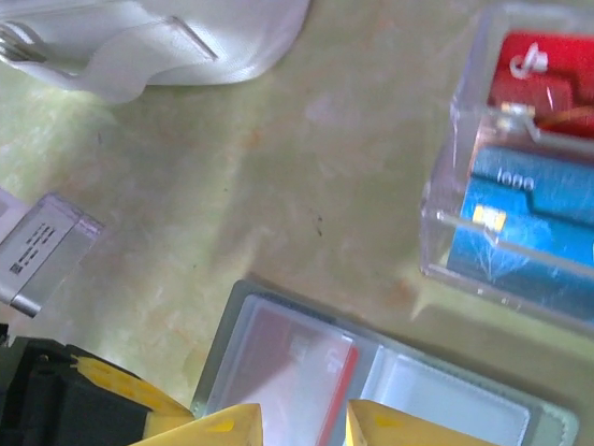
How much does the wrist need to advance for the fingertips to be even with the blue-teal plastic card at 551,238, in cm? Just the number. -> 6.3
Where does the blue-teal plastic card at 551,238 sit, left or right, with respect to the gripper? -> right
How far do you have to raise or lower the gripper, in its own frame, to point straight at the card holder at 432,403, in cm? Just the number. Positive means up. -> -5.1
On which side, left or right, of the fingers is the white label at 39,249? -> left
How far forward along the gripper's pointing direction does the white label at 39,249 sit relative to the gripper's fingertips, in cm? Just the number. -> 6.6
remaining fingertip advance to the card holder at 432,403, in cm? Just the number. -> 5.8
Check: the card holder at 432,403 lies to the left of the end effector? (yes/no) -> No.
